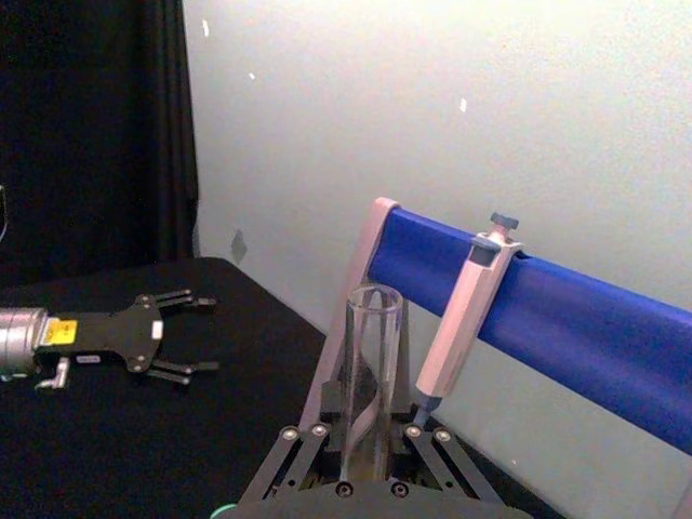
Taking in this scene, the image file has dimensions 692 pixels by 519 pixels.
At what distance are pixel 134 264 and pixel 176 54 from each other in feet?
1.57

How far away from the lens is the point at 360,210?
574 mm

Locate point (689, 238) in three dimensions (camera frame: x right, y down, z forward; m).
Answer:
(0.252, -0.016, 0.307)

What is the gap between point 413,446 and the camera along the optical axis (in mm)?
130

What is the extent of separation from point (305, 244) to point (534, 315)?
0.45 m

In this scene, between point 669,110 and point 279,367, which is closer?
point 669,110

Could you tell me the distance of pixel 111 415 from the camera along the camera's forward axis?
472 millimetres

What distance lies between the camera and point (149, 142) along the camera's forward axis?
0.92 m

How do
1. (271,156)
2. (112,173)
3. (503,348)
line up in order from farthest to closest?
(112,173), (271,156), (503,348)

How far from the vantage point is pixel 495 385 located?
1.488 ft

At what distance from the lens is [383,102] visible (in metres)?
0.51

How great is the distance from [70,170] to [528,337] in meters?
0.92

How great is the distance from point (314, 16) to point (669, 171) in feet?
1.52

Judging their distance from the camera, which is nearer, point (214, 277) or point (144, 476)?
point (144, 476)

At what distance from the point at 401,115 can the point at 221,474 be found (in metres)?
0.43

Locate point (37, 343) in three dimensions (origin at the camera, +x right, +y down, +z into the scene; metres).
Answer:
(-0.258, 0.071, 0.356)

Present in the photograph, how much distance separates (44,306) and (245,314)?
0.32 m

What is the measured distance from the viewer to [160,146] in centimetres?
90.2

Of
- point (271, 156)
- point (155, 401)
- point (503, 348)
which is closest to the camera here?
point (503, 348)

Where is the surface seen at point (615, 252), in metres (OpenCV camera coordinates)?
(0.223, -0.006, 0.345)

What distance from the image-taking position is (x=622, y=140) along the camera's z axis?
328mm

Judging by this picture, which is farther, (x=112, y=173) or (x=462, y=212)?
(x=112, y=173)

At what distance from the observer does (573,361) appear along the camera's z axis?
0.852 feet
